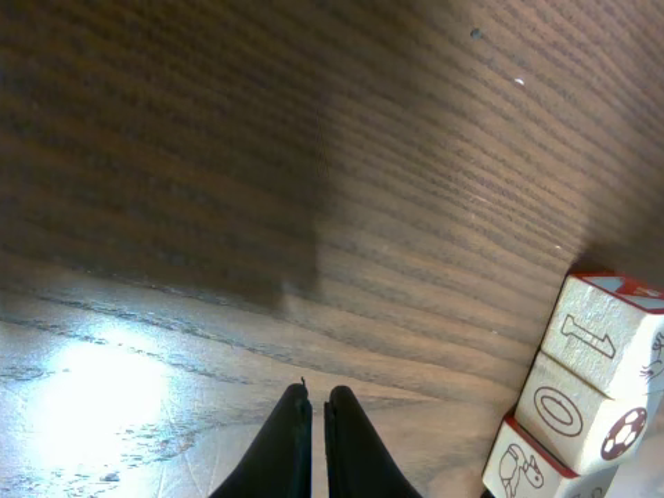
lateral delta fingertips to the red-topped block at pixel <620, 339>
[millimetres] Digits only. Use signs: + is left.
-92

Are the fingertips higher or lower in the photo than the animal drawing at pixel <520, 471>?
Higher.

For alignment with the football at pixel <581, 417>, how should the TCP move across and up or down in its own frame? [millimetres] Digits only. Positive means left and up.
-87, -41

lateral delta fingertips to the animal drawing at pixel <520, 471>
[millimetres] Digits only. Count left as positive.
-76

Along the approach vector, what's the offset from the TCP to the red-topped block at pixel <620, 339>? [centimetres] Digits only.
3.8

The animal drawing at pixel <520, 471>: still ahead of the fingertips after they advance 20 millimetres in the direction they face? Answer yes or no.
Yes.

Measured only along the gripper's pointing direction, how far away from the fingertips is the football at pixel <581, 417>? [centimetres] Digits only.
3.7

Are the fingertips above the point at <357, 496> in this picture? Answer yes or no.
Yes.

